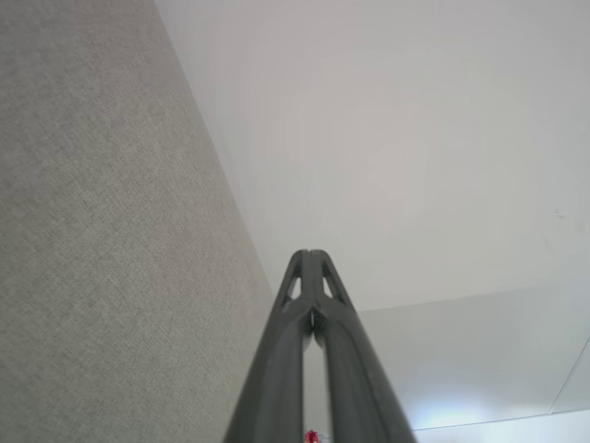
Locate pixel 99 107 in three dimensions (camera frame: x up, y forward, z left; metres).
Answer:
(0.078, 0.210, 0.135)

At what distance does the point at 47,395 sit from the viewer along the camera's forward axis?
0.151 m

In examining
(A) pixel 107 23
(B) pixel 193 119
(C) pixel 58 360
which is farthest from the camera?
(B) pixel 193 119

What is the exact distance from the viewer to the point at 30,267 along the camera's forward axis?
151 millimetres

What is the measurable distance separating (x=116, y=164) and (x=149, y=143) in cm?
5.0

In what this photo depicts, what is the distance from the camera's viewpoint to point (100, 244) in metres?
0.193

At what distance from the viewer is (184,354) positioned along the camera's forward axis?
0.258 metres

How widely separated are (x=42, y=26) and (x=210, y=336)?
0.269 m

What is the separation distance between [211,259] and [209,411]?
14.2 centimetres

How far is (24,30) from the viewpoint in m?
0.163

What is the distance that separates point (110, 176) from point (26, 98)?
0.063 metres

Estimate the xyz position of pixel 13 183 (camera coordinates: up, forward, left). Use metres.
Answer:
(0.018, 0.149, 0.137)

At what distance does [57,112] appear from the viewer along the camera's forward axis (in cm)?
17.7

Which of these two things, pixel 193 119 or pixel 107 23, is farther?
pixel 193 119

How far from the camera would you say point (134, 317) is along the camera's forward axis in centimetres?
21.1

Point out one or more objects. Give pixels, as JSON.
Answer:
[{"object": "garment", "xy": [311, 437]}]

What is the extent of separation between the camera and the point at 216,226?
1.166 feet

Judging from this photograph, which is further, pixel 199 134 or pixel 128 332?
pixel 199 134
